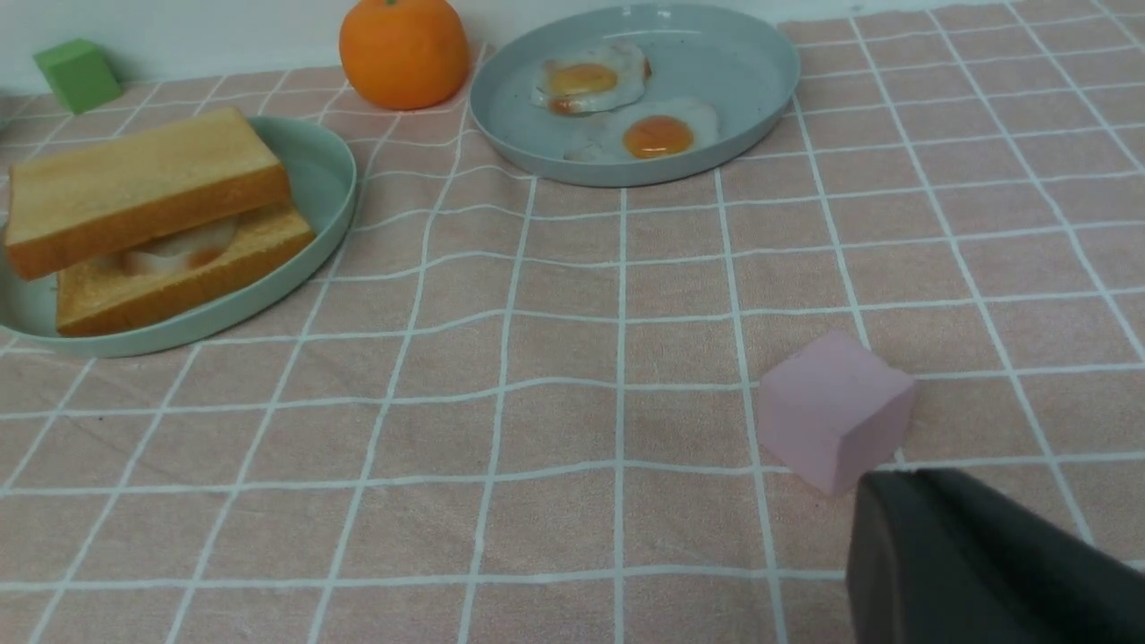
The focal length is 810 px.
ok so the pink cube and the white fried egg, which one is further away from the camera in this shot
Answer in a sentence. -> Of the pink cube and the white fried egg, the one farther from the camera is the white fried egg.
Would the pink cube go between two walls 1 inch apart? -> No.
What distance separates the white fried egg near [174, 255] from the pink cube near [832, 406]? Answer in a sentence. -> The pink cube lies at a distance from the white fried egg of about 11.8 inches.
